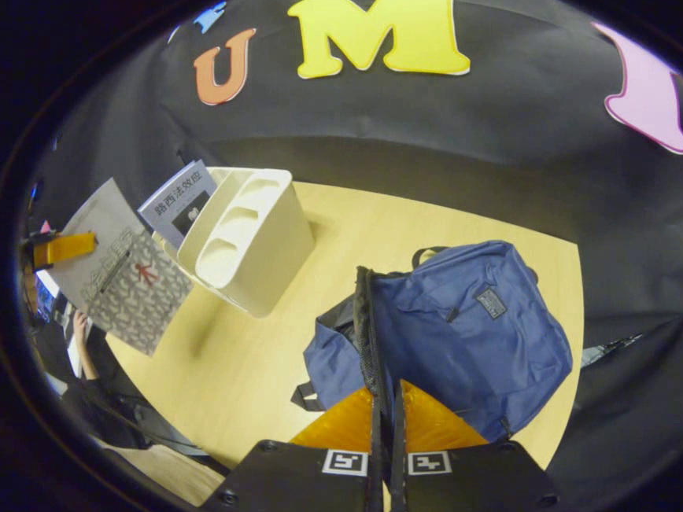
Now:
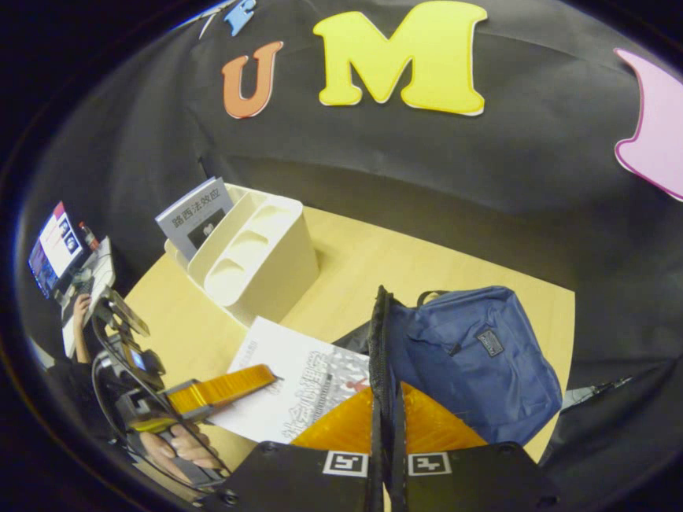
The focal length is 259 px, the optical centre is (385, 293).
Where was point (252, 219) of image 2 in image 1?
[239, 195]
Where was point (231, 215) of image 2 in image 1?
[216, 196]
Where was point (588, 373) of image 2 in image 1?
[597, 329]
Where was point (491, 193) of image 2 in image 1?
[484, 148]
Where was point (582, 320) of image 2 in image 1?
[588, 274]
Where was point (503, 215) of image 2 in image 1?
[499, 169]
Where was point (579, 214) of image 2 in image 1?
[575, 166]
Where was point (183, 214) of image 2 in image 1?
[166, 200]
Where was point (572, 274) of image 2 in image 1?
[573, 226]
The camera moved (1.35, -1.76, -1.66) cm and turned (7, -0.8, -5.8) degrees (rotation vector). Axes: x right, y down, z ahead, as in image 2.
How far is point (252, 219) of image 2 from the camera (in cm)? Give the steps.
Same point in image 1: (239, 195)
Lens distortion: too large to triangulate
Depth by eye ≈ 42.4 cm
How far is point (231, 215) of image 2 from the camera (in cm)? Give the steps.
Same point in image 1: (216, 196)
Lens distortion: too large to triangulate
Depth by eye ≈ 47.1 cm
